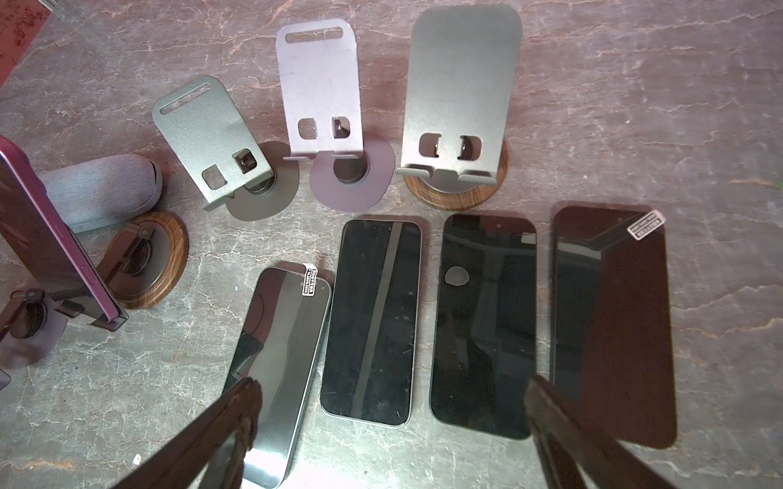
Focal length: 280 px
The along-axis distance from the fingertips to the purple-cased phone at 82,289 works out to 116 mm.
The white barcode sticker at 653,219 appears at a camera distance of 202 mm.
To bring the tool in line with the phone stand at 466,39, nudge it right.
The forward offset of the phone stand at 466,39 from the gripper's fingertips along the approach axis is 144 mm.
To bring the tool in line with the white barcode sticker at 653,219, nudge it right.
Compared with the jaws, the purple-cased phone at 82,289 is off to the left.
